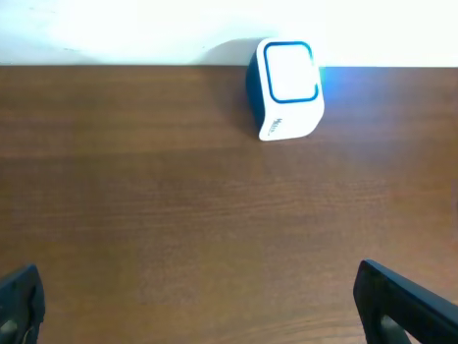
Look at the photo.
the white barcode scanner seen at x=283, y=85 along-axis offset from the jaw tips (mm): 377
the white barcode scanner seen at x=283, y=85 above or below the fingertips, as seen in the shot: above
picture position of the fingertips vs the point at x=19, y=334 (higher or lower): higher
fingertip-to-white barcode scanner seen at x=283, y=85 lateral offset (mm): 113 right
